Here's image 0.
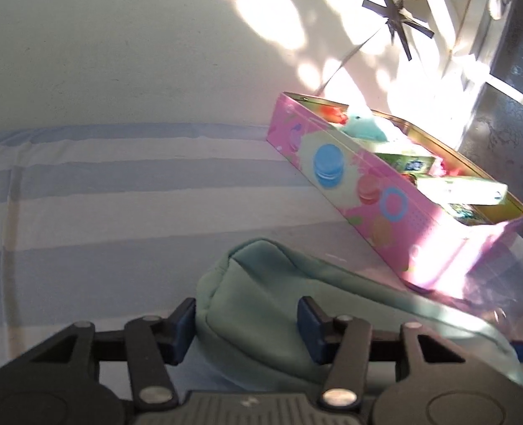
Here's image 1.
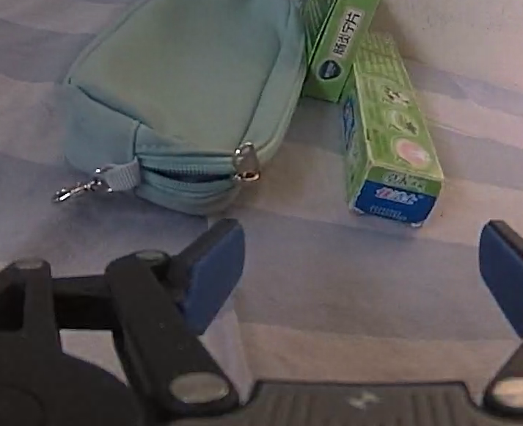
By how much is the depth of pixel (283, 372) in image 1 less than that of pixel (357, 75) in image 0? 0.327 metres
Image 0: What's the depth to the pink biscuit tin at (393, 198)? 0.250 metres
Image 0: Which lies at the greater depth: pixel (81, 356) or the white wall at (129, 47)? the white wall at (129, 47)
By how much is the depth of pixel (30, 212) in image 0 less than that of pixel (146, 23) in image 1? 0.086 metres
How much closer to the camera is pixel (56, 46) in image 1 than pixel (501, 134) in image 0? 0.260 metres
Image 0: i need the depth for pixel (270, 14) 0.381 metres
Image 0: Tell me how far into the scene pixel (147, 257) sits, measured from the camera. 0.195 metres
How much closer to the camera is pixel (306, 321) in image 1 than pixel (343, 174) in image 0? 0.092 metres
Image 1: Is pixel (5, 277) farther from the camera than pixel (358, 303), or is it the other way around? pixel (358, 303)
